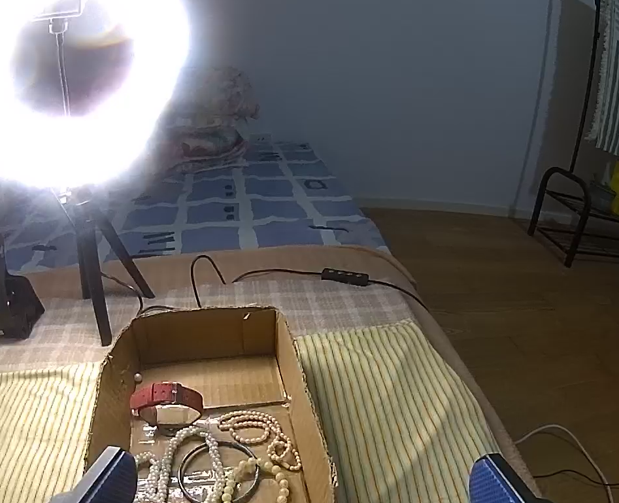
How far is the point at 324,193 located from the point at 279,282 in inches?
19.66

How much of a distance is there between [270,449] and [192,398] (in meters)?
0.080

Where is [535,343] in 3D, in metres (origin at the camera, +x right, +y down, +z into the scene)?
(0.672, 0.240, 1.034)

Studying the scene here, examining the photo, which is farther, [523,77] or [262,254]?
[523,77]

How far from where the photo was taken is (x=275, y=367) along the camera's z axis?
409mm

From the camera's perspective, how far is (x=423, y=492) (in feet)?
0.934

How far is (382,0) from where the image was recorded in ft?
4.842

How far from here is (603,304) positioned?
4.153ft

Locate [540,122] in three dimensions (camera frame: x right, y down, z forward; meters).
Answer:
(1.187, -0.733, 1.793)

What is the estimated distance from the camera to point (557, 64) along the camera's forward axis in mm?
1646

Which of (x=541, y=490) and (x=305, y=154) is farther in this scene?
(x=305, y=154)

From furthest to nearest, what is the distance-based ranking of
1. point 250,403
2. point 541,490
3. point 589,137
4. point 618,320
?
point 589,137 > point 618,320 > point 541,490 > point 250,403

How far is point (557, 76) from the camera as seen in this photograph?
1678 mm

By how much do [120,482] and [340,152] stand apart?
1781 millimetres

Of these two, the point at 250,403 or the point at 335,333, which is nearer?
the point at 250,403

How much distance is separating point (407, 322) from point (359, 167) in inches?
55.69

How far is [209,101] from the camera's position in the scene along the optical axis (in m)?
1.083

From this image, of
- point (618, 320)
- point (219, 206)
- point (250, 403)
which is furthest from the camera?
point (618, 320)

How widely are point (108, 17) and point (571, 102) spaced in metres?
2.214

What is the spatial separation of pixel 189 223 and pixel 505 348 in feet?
2.894

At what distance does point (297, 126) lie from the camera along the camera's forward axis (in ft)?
5.565

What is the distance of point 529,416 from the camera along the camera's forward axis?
0.775 meters

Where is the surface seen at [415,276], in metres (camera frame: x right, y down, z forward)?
(0.360, 0.077, 1.341)
